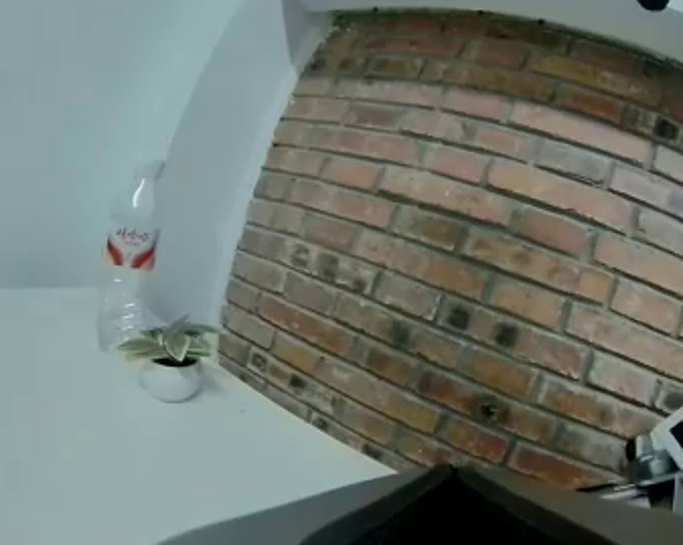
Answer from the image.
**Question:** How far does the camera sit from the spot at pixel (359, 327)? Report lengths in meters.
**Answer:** 0.522 meters

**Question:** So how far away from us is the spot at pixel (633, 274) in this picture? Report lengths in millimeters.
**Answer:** 301 millimeters

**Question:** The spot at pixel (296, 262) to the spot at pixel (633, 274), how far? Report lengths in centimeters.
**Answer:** 57.0 centimeters

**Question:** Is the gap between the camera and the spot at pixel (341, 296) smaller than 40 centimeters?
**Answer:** no

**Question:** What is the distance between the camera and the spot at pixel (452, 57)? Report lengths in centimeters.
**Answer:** 49.1 centimeters

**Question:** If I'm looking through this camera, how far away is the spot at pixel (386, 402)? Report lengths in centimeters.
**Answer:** 48.4 centimeters

